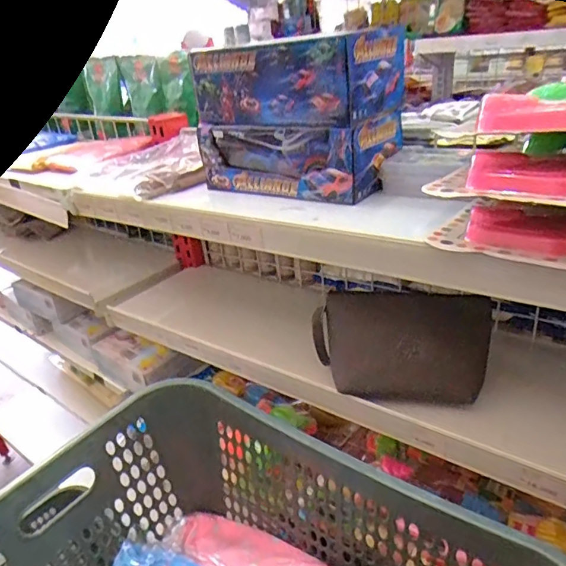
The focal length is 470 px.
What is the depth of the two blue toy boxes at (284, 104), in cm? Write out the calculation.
Edge pixels: (198, 114), (401, 114)
Physical size ≈ 27.6 cm
Size in pixels = 401 - 198 = 203 px
Distance from the camera = focal length × physical size / size in pixels = 470 × 27.6 / 203 = 63.9 cm
